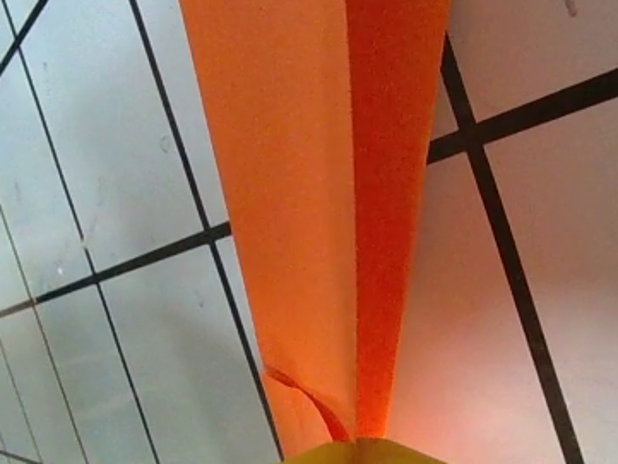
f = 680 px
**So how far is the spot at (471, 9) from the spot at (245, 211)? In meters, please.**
Best guess: 0.080 meters.

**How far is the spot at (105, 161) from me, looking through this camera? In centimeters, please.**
The camera is 24.0 centimeters from the spot at (105, 161).

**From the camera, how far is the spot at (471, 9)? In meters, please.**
0.112 meters or so.

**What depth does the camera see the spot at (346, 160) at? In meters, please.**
Depth: 0.135 meters.

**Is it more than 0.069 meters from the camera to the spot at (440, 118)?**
Yes

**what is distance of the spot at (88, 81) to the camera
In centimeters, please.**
It's 23.3 centimeters away.

